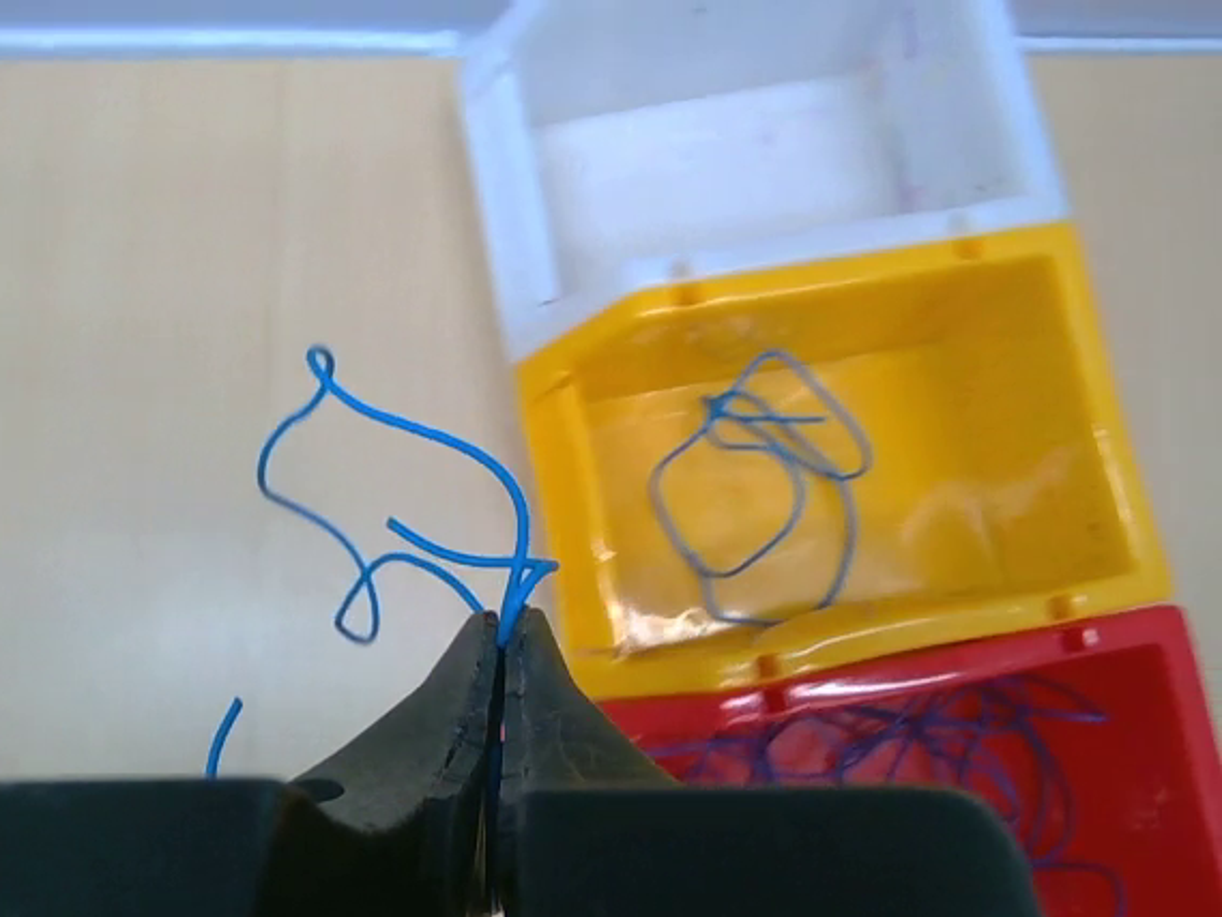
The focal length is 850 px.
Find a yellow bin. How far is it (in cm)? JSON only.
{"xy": [999, 503], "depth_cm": 30.4}
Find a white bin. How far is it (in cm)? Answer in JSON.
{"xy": [660, 140], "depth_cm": 33.9}
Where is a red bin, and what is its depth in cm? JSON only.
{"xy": [1143, 772], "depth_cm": 25.3}
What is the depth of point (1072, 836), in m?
0.280
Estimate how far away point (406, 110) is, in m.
0.348
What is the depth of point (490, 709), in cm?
9.9
